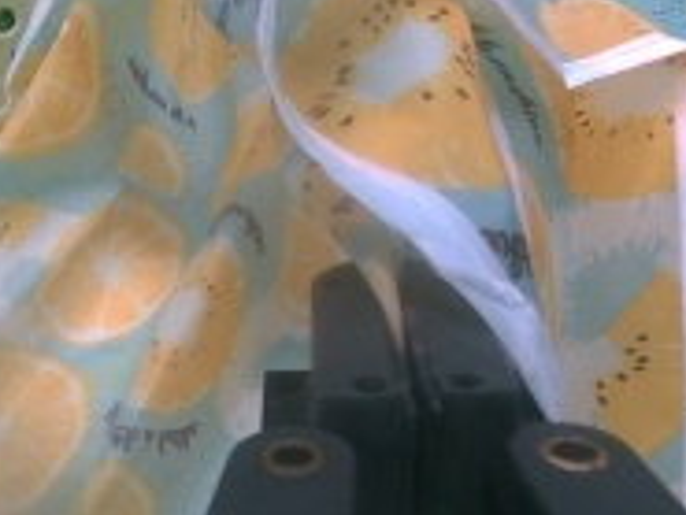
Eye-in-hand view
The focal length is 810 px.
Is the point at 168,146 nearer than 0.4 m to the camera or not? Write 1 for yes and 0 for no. 1
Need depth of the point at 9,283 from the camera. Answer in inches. 8.6
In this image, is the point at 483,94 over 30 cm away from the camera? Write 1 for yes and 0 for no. 0
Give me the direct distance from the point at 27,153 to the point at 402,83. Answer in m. 0.144
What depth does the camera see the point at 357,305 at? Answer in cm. 9.7
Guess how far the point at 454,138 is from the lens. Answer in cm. 11.8
